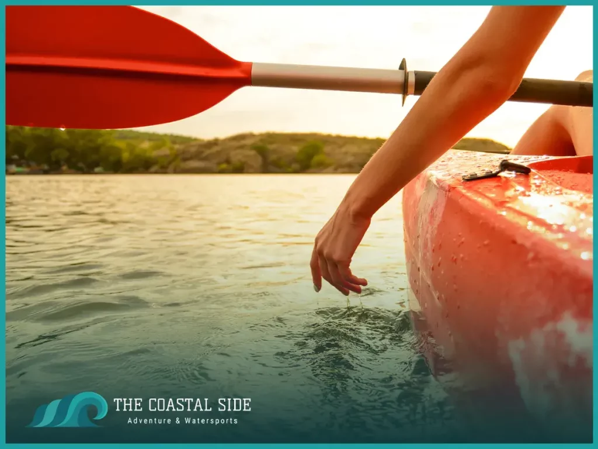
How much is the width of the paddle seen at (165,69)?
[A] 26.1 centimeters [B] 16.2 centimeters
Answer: [B] 16.2 centimeters
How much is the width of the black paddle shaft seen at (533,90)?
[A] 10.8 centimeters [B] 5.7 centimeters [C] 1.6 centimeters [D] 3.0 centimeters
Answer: [D] 3.0 centimeters
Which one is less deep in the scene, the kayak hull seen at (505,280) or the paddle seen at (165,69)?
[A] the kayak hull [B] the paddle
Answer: [A] the kayak hull
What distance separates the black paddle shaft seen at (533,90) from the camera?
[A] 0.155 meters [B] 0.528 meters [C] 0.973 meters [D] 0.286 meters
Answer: [C] 0.973 meters
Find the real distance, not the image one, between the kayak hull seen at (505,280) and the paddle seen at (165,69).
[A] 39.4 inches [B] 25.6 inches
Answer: [B] 25.6 inches
